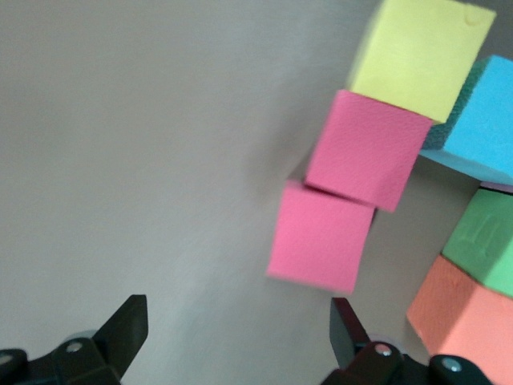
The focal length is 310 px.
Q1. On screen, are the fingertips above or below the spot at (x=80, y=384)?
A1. above

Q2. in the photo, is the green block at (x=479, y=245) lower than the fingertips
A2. no

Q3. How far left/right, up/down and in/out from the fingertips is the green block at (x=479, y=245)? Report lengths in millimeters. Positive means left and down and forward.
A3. [-162, -24, +50]

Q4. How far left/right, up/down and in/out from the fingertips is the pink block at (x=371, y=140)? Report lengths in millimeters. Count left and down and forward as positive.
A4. [-78, -93, +30]

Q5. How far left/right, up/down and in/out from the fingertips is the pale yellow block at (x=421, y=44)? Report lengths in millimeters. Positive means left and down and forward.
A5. [-101, -145, +20]

